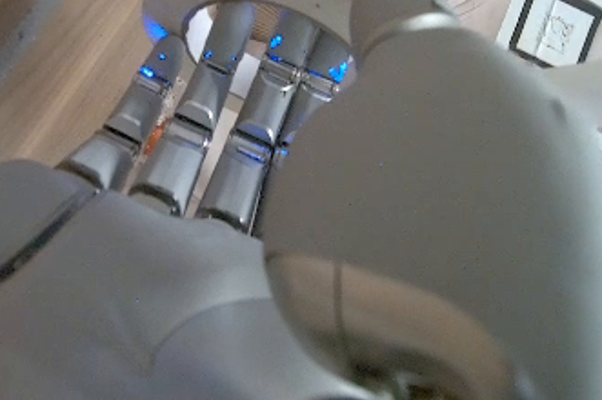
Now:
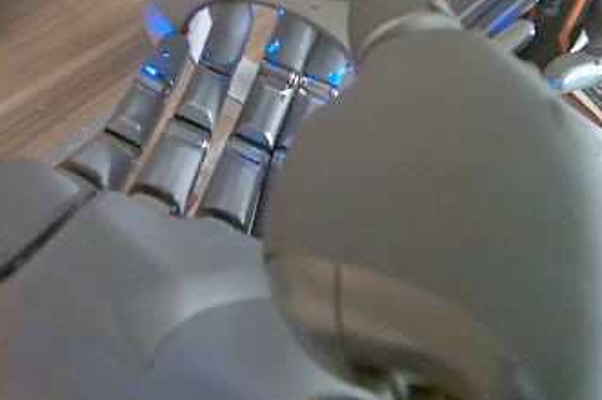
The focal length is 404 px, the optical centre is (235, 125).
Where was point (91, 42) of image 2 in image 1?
out of view
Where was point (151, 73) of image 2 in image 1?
moved
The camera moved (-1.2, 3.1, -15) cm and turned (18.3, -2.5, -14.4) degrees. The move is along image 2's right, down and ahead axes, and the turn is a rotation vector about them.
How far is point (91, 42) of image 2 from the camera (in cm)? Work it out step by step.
In image 1: out of view, so can't triangulate
Depth by eye ≈ 27.9 cm
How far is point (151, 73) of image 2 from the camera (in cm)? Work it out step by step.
In image 1: it moved, so can't triangulate
Depth by eye ≈ 14.5 cm
